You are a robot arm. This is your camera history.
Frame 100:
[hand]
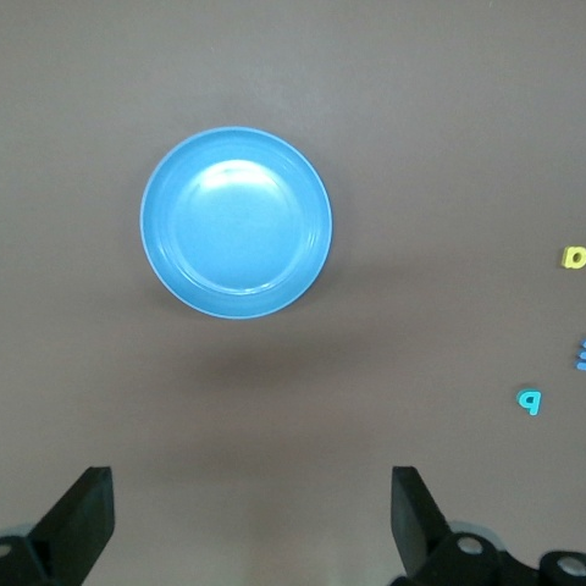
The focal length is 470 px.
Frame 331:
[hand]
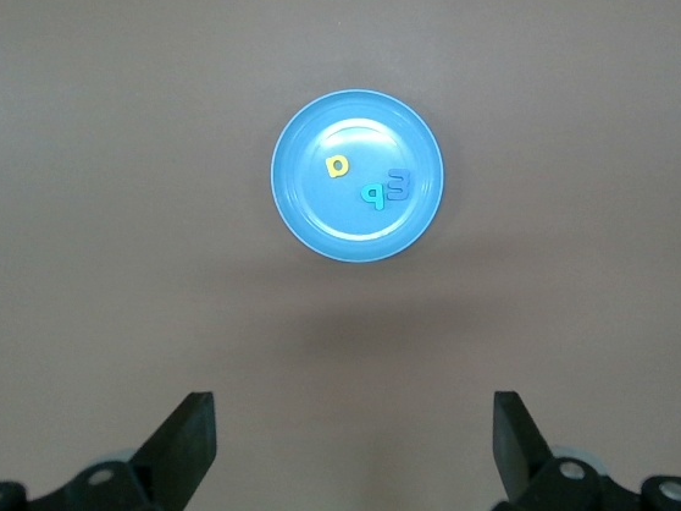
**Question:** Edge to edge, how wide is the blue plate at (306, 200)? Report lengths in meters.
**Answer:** 0.198 m

